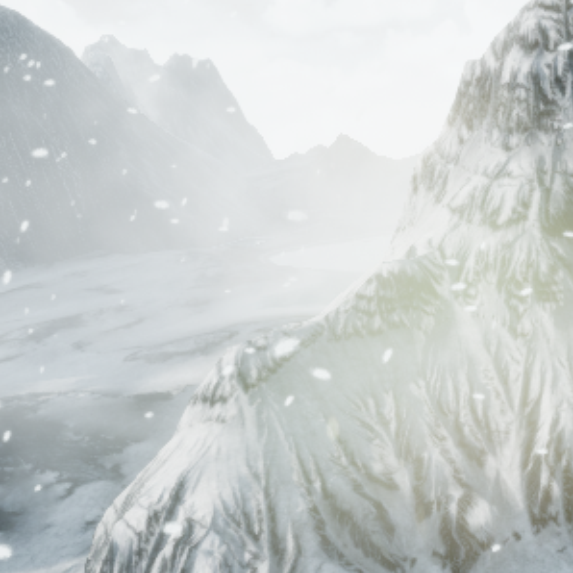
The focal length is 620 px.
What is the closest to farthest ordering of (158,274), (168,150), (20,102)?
1. (158,274)
2. (20,102)
3. (168,150)

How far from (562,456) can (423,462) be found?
2.75 ft

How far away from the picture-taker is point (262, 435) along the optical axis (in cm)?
434

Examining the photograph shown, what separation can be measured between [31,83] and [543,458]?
25643 millimetres

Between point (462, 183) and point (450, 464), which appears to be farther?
point (462, 183)

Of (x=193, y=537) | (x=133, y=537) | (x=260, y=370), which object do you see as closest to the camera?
(x=193, y=537)

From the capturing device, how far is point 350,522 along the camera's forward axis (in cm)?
373

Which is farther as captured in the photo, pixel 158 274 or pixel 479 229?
pixel 158 274

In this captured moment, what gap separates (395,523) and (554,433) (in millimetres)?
1122

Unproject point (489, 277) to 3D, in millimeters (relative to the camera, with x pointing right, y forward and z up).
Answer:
(1738, 5078, 73)

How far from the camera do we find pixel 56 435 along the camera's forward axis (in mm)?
6304

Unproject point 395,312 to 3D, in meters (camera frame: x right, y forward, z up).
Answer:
(0.93, 5.14, -0.20)

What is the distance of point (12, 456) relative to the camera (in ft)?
19.5

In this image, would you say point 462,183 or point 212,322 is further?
point 212,322

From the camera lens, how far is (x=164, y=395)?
7.37m

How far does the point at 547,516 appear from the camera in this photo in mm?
3562

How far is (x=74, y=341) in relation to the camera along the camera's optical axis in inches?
440

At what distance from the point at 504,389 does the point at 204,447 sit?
6.68 ft

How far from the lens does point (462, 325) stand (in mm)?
4906

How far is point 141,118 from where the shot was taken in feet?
99.5

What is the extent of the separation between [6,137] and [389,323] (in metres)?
21.8

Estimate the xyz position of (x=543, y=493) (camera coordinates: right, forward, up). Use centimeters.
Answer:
(152, 361, -120)

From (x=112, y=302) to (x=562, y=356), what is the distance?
1131 cm
